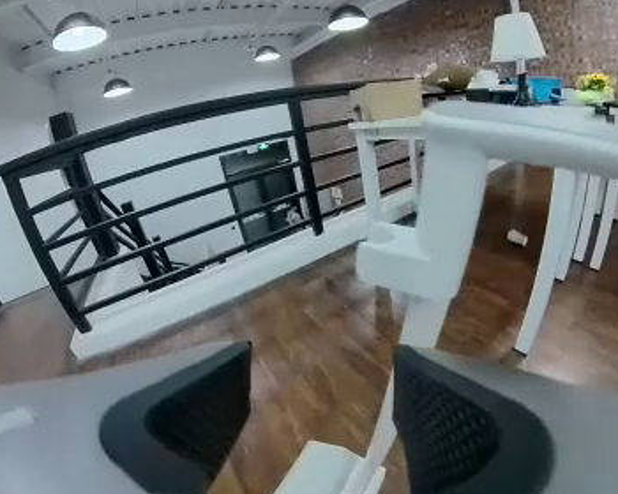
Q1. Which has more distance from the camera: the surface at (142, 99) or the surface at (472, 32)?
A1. surface at (142, 99)

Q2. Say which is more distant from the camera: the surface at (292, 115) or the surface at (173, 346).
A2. surface at (292, 115)

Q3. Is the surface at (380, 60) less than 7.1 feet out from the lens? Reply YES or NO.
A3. NO

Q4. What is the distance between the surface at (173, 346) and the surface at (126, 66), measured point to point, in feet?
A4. 19.7

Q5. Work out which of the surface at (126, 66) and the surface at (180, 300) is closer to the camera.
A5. surface at (180, 300)

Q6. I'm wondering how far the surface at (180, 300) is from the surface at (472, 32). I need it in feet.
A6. 14.0

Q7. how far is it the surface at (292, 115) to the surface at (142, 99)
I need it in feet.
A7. 17.2

